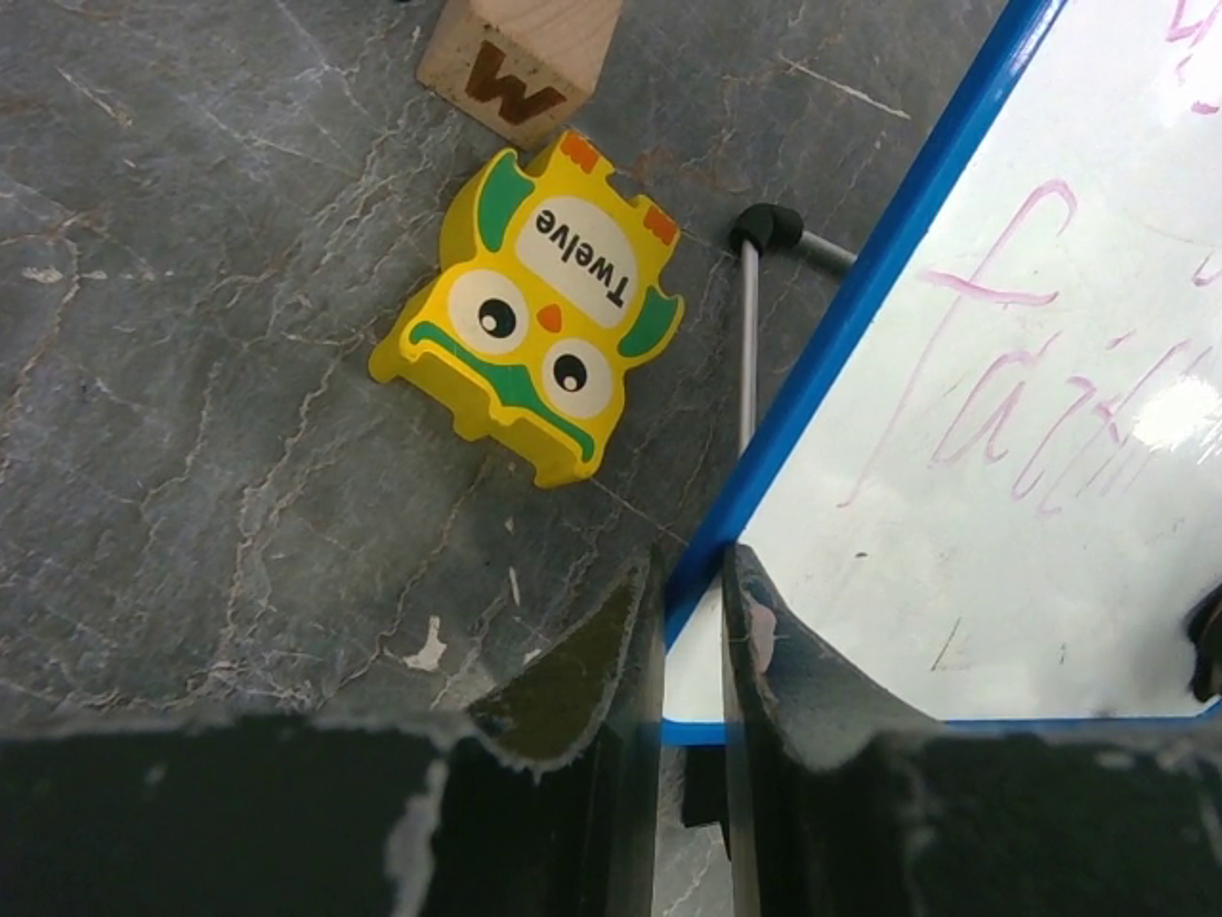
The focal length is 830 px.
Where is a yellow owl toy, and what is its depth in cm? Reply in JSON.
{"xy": [531, 316], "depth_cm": 17.0}
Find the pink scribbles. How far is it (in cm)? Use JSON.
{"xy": [1047, 402], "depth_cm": 16.2}
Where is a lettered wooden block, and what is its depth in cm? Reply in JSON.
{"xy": [518, 58], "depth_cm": 16.8}
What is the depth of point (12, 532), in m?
0.126
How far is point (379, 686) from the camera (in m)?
0.157
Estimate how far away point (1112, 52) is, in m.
0.120
